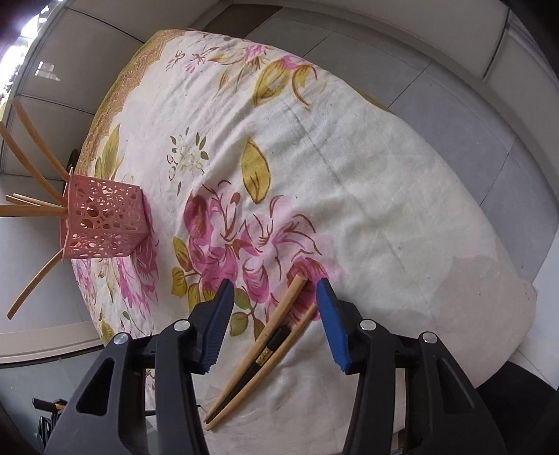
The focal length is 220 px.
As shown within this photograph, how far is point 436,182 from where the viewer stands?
10.1 centimetres

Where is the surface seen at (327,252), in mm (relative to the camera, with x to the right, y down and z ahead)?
(32, 13, 132)

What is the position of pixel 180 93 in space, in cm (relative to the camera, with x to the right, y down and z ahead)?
(-11.6, -16.9, 20.6)

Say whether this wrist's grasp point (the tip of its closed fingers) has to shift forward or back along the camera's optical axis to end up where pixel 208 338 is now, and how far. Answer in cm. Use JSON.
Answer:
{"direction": "back", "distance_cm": 5.5}

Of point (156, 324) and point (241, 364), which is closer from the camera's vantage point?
point (241, 364)

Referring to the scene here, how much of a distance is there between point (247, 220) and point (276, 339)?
90 millimetres

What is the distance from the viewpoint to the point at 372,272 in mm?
119

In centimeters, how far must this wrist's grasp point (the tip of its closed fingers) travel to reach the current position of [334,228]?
5.2

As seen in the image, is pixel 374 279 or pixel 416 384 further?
pixel 374 279

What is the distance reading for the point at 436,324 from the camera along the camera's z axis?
0.318ft

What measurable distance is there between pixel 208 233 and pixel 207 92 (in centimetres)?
14.9

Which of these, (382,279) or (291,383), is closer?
(382,279)

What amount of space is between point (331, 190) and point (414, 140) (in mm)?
66

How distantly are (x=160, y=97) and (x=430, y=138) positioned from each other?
1.678 feet

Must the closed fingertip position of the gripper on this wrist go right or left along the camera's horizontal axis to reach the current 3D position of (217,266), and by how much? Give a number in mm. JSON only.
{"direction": "left", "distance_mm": 48}

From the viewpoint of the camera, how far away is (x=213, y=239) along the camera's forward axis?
0.558ft

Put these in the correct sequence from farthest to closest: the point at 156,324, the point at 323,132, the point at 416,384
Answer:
the point at 156,324, the point at 323,132, the point at 416,384

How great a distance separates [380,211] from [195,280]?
15.8cm

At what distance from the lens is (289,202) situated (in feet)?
0.467

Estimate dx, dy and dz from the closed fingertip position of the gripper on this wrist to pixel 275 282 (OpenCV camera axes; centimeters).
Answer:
(-0.1, -0.1, 1.7)

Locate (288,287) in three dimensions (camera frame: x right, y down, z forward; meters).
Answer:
(0.008, 0.037, 0.142)

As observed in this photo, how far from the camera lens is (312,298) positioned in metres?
0.135

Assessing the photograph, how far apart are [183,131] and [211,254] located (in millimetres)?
136

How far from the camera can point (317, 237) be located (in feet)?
0.441

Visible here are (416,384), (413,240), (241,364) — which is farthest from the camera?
(241,364)

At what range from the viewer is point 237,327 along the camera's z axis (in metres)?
0.160

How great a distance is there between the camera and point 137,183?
0.234 meters
